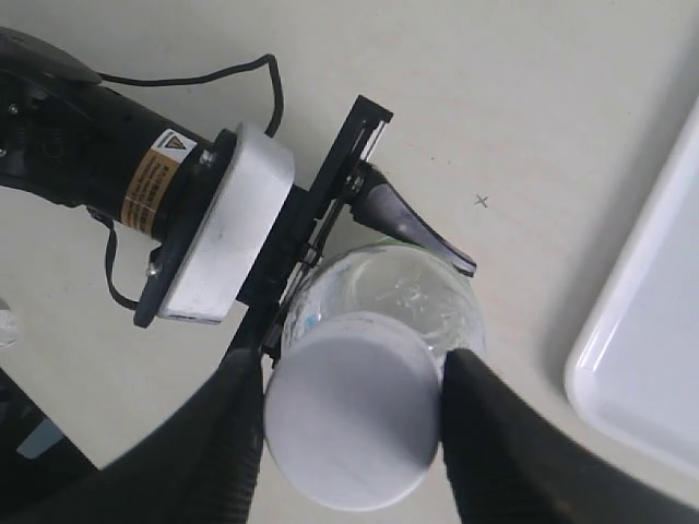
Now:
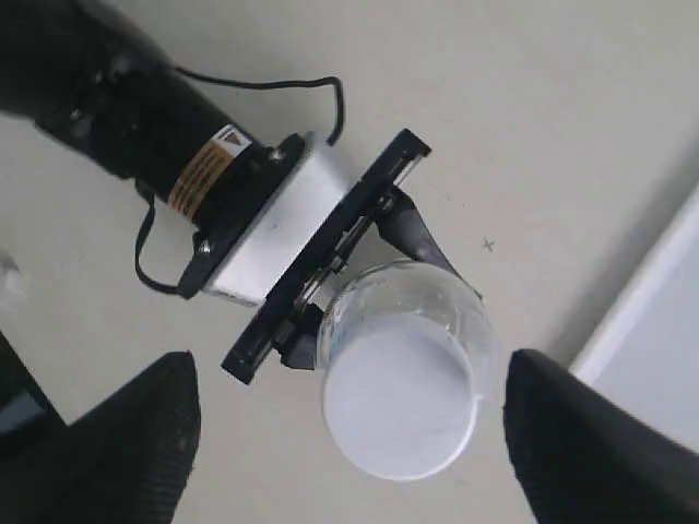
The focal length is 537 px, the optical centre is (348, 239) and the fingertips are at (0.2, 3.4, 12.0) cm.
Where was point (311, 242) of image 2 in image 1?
[268, 244]
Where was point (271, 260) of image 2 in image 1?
[225, 271]
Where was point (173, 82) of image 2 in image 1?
[96, 98]
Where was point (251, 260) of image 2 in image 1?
[203, 275]
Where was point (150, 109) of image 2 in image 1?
[77, 131]
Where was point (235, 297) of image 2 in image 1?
[194, 318]
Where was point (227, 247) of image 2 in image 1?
[175, 266]
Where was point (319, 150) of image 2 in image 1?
[252, 143]
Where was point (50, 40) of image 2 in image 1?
out of view
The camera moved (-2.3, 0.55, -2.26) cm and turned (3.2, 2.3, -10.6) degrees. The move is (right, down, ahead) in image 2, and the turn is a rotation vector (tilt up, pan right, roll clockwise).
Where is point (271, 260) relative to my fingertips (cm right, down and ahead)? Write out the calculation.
In image 1: (225, 271)
Lens distortion: small
Without the rotation = (225, 271) rotated by (-3.2, -2.3, 10.6) degrees = (195, 276)
Disparity in x = 195 - 271 = -76 px
Pixels from centre = 195 - 348 = -153 px
Depth = (focal length · move right - pixels from centre · move ahead) / disparity = (537 · (-2.3) - (-153) · (-2.26)) / (-76) = (-1235.1 - 345.78) / (-76) = -1580.88 / (-76) = 20.8 cm
Right of the camera = (x - centre x) · depth / focal length = (271 - 348) · 20.8 / 537 = -3.0 cm
Down from the camera = (y - centre y) · depth / focal length = (260 - 239) · 20.8 / 537 = 0.8 cm
Offset = (right, down, depth) - fingertips = (-3.0, 0.8, 20.8) - (0.2, 3.4, 12.0) = (-3.2, -2.6, 8.8) cm
If I closed now, would that point be between the fingertips? no
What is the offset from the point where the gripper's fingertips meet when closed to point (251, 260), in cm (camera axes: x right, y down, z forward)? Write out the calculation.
In image 1: (203, 275)
Lens distortion: small
Without the rotation = (203, 275) rotated by (-3.2, -2.3, 10.6) degrees = (172, 276)
Disparity in x = 172 - 251 = -79 px
Pixels from centre = 172 - 348 = -176 px
Depth = (focal length · move right - pixels from centre · move ahead) / disparity = (537 · (-2.3) - (-176) · (-2.26)) / (-79) = (-1235.1 - 397.76) / (-79) = -1632.86 / (-79) = 20.7 cm
Right of the camera = (x - centre x) · depth / focal length = (251 - 348) · 20.7 / 537 = -3.7 cm
Down from the camera = (y - centre y) · depth / focal length = (260 - 239) · 20.7 / 537 = 0.8 cm
Offset = (right, down, depth) - fingertips = (-3.7, 0.8, 20.7) - (0.2, 3.4, 12.0) = (-3.9, -2.6, 8.7) cm
If I closed now, would that point be between the fingertips? no
